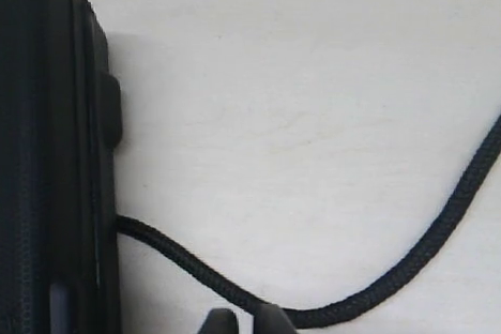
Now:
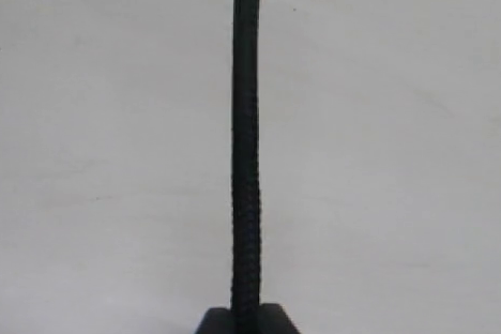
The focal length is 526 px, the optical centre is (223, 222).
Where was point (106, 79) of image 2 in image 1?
[287, 45]
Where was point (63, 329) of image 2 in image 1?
[286, 244]
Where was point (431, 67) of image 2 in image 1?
out of view
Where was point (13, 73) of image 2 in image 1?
[217, 58]
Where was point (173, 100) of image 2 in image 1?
[345, 48]
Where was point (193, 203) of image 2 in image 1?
[373, 134]
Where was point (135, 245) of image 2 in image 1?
[330, 175]
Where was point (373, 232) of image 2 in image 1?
out of view
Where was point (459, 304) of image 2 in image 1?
out of view
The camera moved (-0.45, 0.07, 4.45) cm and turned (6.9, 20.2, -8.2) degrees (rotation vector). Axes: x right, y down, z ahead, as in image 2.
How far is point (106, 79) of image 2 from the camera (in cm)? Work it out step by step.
In image 1: (287, 45)
Lens distortion: small
Corrected for the turn = (287, 45) rotated by (-6.9, -20.2, 8.2) degrees = (120, 109)
Parallax in y = 109 - 79 = 30 px
Pixels from centre = 109 - 222 = -113 px
Depth = (focal length * move down - pixels from centre * move ahead) / parallax = (526 * 0.07 - (-113) * 4.45) / 30 = (36.82 - (-502.85)) / 30 = 539.67 / 30 = 18.0 cm
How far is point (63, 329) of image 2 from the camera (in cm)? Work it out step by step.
In image 1: (286, 244)
Lens distortion: small
Corrected for the turn = (286, 244) rotated by (-6.9, -20.2, 8.2) degrees = (89, 305)
Parallax in x = 89 - 63 = 26 px
Pixels from centre = 89 - 223 = -134 px
Depth = (focal length * move right - pixels from centre * move ahead) / parallax = (526 * (-0.45) - (-134) * 4.45) / 26 = (-236.7 - (-596.3)) / 26 = 359.6 / 26 = 13.8 cm
